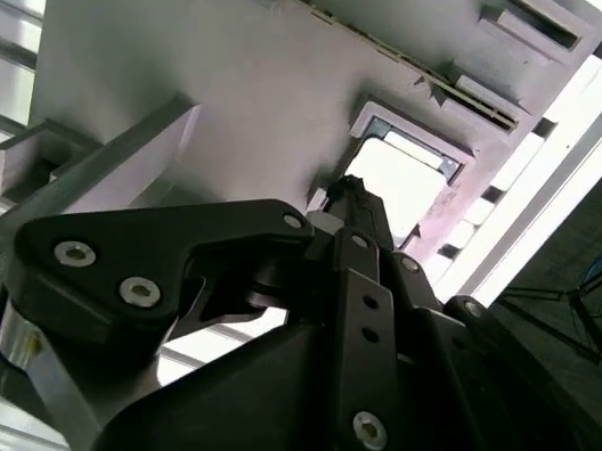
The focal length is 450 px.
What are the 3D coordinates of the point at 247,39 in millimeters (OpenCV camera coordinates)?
(-23, -82, 201)

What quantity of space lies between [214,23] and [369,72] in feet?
0.232

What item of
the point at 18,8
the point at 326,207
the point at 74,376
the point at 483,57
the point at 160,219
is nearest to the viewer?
the point at 74,376

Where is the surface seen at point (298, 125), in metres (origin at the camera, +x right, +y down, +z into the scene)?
(-0.001, -0.047, 0.217)

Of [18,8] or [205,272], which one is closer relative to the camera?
[205,272]

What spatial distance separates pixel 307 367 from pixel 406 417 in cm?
1.9

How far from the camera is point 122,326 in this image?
0.230 ft

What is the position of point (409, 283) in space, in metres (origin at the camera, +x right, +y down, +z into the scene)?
(0.029, 0.015, 0.120)

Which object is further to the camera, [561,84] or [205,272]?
[561,84]

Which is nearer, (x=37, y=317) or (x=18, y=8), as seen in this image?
(x=37, y=317)

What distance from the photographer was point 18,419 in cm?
37.2

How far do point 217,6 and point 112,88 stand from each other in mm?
65

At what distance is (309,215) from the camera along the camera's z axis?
0.141 metres

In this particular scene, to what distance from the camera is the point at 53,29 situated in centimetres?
21.1

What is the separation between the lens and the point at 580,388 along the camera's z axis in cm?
138.7

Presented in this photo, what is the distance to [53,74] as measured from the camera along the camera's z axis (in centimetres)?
22.1

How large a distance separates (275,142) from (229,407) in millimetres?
170

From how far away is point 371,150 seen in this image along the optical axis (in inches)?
7.98

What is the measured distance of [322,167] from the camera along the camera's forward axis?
0.227m

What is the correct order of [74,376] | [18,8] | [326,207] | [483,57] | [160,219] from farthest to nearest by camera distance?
1. [18,8]
2. [483,57]
3. [326,207]
4. [160,219]
5. [74,376]

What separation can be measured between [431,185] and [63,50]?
0.594 ft

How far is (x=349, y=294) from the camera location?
0.311 ft
